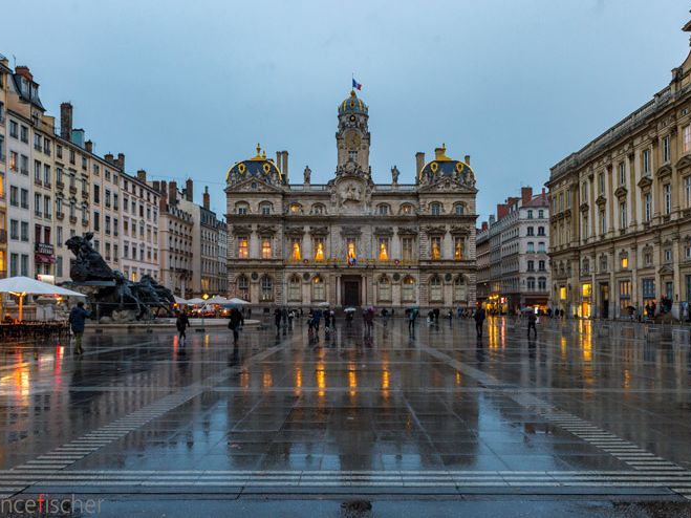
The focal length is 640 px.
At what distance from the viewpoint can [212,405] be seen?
11487mm

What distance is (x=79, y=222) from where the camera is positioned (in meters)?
61.6

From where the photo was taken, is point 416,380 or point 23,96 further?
point 23,96

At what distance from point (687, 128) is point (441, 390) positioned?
133 feet

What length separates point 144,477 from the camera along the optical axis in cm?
698

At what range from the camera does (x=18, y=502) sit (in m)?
6.17

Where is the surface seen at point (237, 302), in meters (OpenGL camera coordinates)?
(-7.89, -3.18, -46.87)

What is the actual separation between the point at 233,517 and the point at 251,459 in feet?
6.37

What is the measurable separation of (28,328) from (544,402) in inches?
1018

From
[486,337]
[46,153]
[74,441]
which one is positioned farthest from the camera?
[46,153]

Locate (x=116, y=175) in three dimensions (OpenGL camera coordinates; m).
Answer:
(-25.09, 9.15, -70.59)

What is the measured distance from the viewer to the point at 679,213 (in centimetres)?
4565

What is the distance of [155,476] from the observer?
701 centimetres

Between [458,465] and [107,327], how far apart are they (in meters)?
34.8

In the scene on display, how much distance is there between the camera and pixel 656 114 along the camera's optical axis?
4875 centimetres

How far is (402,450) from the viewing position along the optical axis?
318 inches

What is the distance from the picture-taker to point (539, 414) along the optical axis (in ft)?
34.6

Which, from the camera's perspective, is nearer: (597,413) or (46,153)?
(597,413)

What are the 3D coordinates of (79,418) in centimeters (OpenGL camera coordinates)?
(-425, -255, -1026)

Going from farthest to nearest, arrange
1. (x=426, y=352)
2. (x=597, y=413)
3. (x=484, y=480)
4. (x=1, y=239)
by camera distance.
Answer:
(x=1, y=239) > (x=426, y=352) > (x=597, y=413) > (x=484, y=480)

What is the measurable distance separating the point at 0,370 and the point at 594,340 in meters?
24.4

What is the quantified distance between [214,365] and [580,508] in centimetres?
1395

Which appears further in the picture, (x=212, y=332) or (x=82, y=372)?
(x=212, y=332)
